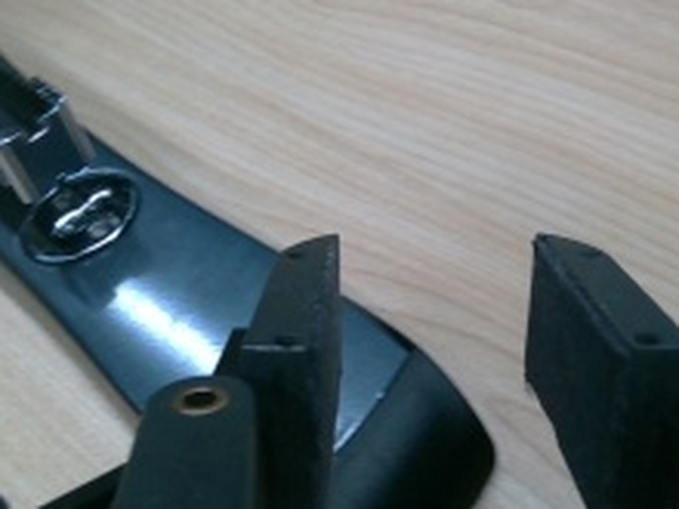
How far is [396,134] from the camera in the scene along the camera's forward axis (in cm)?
19.5

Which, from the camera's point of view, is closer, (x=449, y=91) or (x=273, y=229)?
(x=273, y=229)

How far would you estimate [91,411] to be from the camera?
15.1 centimetres

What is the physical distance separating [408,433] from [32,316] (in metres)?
0.10

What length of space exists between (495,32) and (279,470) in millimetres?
184

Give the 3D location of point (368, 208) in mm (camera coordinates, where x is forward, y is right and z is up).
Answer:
(180, 8, 12)

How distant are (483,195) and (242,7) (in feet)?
0.38

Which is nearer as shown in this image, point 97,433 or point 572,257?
point 572,257

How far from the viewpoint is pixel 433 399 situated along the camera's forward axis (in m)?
0.13

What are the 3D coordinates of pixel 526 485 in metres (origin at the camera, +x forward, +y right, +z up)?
(0.136, 0.038, -0.047)

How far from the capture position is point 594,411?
0.249 feet

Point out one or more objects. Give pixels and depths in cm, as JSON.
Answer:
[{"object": "table", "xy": [652, 29], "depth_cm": 21.6}]

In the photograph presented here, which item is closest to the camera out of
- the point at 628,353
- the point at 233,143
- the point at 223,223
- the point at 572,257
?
the point at 628,353

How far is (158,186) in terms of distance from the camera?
0.549 ft

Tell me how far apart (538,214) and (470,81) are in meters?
0.05

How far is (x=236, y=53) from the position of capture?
220 millimetres

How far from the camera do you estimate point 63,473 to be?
144 millimetres

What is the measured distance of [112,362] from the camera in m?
0.14
